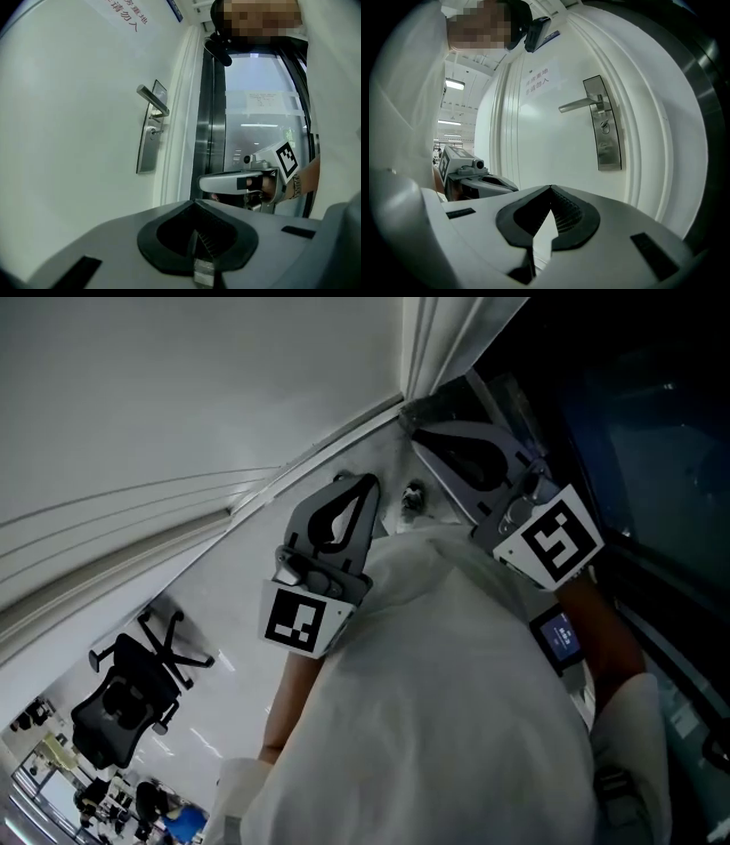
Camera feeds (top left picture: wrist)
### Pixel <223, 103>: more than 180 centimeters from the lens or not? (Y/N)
N.

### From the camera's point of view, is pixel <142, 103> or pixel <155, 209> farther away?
Pixel <142, 103>.

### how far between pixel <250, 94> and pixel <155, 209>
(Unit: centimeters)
Approximately 94.9 centimeters.

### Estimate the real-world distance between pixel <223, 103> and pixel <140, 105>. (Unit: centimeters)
Approximately 69.1 centimeters.

